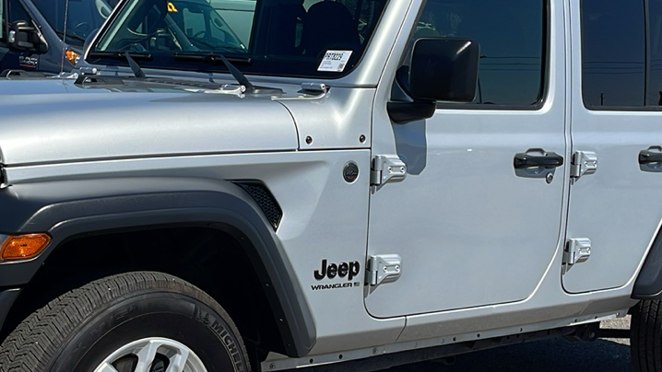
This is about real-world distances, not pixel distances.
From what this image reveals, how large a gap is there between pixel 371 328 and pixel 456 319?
0.44 meters

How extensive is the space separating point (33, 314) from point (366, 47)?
151 cm

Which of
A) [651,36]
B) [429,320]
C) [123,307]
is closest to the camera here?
[123,307]

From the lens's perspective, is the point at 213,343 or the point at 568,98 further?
the point at 568,98

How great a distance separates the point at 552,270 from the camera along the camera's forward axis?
509 centimetres

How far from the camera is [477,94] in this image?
4763mm

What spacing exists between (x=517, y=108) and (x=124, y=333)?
1.91 metres

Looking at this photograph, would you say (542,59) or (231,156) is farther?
(542,59)

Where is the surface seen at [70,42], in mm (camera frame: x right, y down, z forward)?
(-3468, -1910, 17384)

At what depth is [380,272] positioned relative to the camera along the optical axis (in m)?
4.40

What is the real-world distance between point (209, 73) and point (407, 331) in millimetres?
1145

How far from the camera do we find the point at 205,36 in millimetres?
4895

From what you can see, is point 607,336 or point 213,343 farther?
point 607,336

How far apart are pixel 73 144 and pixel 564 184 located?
7.12 ft

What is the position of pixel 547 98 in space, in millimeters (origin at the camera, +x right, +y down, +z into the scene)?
(805, -326, 5008)

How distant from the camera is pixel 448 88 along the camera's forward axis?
13.8 ft

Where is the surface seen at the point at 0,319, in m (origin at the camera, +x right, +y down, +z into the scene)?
(-0.89, 0.36, 3.45)

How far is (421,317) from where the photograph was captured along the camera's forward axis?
15.1ft

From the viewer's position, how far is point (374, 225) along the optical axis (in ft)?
14.3

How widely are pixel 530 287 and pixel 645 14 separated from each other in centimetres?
132

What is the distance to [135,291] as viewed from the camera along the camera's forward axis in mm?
3668

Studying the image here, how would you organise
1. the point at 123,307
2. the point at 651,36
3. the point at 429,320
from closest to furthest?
the point at 123,307, the point at 429,320, the point at 651,36

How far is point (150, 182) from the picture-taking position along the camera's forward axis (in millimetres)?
3711
